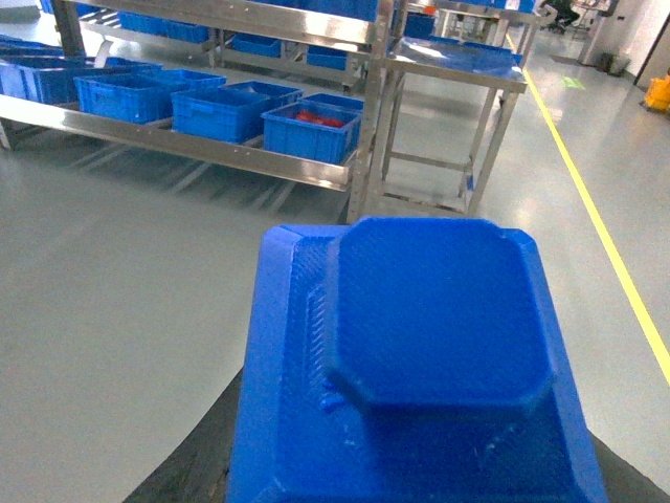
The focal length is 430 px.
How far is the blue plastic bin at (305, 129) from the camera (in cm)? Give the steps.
Real size ≈ 38.6 cm
Endpoints: (265, 121), (354, 139)
Size in the image = √((354 − 265)² + (139 − 121)²) = 91 px
Distance = focal length × real size ÷ size in the image = 430 × 38.6 ÷ 91 = 182.4 cm
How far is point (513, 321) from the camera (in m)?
0.059
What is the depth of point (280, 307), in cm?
6.5
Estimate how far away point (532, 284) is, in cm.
6.0
